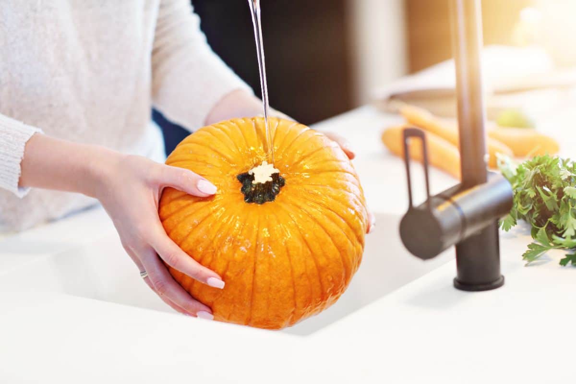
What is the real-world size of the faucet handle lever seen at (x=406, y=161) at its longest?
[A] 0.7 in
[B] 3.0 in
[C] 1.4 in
[B] 3.0 in
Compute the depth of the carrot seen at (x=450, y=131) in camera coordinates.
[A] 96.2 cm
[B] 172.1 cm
[B] 172.1 cm
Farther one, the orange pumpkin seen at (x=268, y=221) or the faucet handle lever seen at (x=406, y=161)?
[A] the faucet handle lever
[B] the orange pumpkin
[B] the orange pumpkin
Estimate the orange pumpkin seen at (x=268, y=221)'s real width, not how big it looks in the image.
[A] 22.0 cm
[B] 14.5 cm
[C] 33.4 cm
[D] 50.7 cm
[A] 22.0 cm
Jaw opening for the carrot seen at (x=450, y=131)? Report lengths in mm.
29 mm.
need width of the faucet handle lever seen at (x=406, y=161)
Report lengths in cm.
2.1 cm.
